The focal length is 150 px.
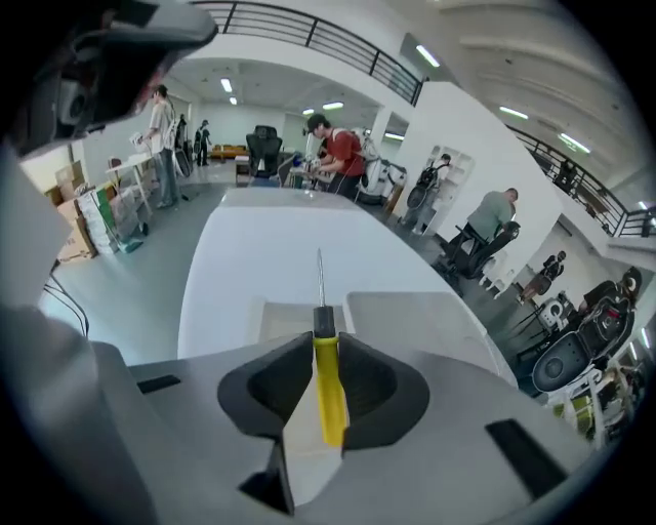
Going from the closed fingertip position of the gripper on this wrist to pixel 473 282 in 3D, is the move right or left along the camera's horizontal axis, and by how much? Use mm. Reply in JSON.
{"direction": "right", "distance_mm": 2473}

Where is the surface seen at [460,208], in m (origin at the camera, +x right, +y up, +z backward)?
(2.709, 1.047, -2.535)

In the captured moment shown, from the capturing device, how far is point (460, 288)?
1789 mm

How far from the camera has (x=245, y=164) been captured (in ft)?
8.295

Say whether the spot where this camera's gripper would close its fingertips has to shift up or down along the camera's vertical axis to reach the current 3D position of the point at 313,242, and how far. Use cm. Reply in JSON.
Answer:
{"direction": "up", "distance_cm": 10.2}

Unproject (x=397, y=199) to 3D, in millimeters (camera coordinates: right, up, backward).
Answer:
(1635, 1442, -3403)

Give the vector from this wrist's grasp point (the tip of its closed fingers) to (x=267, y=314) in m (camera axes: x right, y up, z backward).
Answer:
(-0.096, -0.038, -0.134)

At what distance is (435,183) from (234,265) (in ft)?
11.325

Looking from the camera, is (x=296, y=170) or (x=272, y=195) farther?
(x=296, y=170)

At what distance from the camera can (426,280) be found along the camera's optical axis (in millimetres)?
450

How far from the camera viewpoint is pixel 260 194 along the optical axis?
65.1cm

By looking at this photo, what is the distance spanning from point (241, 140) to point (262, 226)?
7.927 meters

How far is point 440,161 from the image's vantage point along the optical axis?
245.9cm

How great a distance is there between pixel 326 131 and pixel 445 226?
307.3 cm

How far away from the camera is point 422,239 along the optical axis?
279.9cm

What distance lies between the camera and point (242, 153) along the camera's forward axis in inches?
221.25

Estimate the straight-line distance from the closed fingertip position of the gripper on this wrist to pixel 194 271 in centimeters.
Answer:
31.6

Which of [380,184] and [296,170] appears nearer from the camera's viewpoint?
[296,170]

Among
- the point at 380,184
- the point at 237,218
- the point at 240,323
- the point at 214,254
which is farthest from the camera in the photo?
the point at 380,184

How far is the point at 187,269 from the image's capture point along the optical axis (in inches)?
47.16

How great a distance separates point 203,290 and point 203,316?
5.6cm

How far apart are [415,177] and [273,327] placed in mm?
4168

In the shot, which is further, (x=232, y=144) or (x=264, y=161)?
(x=232, y=144)

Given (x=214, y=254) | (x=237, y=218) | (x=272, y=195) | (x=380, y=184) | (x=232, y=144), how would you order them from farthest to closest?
(x=232, y=144)
(x=380, y=184)
(x=272, y=195)
(x=237, y=218)
(x=214, y=254)

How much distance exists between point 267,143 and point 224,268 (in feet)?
7.418

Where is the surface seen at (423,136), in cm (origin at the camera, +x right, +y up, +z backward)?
(225.1, 291.3, -275.9)

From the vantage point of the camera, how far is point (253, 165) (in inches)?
78.61
